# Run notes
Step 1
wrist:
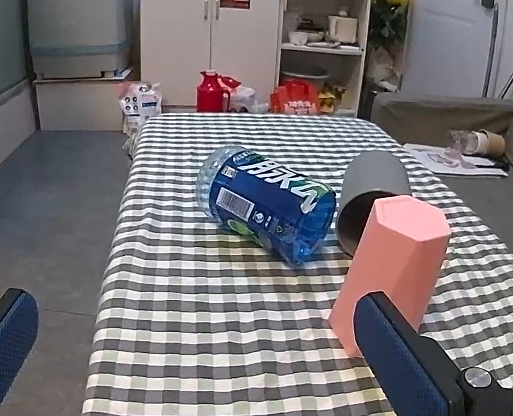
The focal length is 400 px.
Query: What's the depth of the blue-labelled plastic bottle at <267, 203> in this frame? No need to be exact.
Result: About 0.3m
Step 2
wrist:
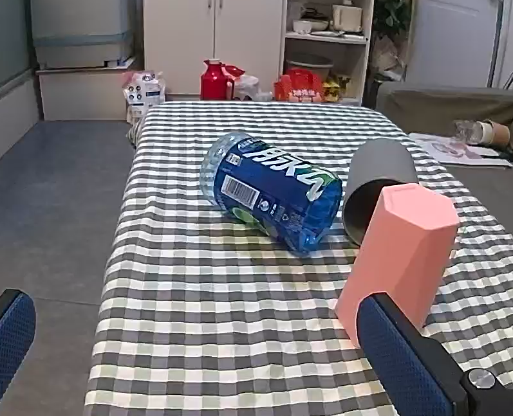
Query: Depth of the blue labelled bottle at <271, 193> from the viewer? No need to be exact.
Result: About 0.3m
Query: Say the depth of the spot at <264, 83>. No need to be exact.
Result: About 2.0m
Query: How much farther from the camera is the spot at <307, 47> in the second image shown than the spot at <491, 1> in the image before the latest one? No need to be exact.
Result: 0.8m
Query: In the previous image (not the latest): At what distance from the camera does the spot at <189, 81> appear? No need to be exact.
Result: About 1.9m
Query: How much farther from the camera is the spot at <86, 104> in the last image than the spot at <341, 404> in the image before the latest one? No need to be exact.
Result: 1.6m
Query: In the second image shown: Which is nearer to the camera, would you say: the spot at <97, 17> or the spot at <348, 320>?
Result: The spot at <348, 320>
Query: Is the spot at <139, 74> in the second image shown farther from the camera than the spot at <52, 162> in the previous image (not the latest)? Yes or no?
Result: Yes
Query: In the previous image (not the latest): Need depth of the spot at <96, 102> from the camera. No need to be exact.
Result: About 1.8m
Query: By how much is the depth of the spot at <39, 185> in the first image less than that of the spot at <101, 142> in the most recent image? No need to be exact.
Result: 0.3m
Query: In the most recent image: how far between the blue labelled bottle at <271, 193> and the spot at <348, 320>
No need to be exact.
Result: About 0.1m
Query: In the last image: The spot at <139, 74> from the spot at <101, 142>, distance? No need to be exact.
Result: About 0.4m
